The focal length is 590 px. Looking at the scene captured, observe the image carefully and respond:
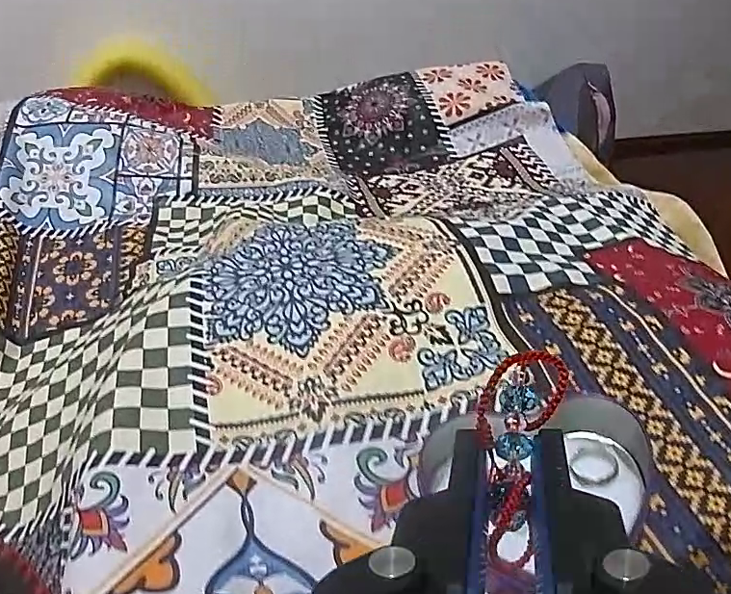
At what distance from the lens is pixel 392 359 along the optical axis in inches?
12.69

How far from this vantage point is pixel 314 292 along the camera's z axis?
35.8 cm

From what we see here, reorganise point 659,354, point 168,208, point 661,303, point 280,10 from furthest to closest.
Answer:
point 280,10 > point 168,208 > point 661,303 > point 659,354

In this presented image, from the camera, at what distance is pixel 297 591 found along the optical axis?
223 millimetres

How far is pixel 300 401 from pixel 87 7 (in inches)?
49.48

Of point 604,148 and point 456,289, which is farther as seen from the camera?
point 604,148

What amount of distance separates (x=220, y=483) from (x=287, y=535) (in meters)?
0.041

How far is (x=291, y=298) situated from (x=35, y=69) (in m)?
1.236

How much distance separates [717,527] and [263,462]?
8.38 inches

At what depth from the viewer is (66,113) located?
566 millimetres

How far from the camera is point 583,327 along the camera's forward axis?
32.9 centimetres

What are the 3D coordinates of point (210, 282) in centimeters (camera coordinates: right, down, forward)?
(-9.9, -0.9, 36.7)

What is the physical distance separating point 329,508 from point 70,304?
12.16 inches

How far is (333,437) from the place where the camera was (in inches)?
11.14

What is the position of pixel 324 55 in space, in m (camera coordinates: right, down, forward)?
(-0.124, -0.586, 1.375)

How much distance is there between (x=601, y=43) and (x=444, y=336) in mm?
1563

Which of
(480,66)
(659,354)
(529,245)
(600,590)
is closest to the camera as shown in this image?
(600,590)

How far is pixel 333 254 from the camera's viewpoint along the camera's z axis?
385 millimetres

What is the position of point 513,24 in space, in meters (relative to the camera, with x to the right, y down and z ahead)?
(0.367, -0.738, 1.441)

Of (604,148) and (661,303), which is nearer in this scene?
(661,303)

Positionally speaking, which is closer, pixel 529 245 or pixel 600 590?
pixel 600 590

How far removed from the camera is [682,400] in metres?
0.276

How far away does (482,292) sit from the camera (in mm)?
360
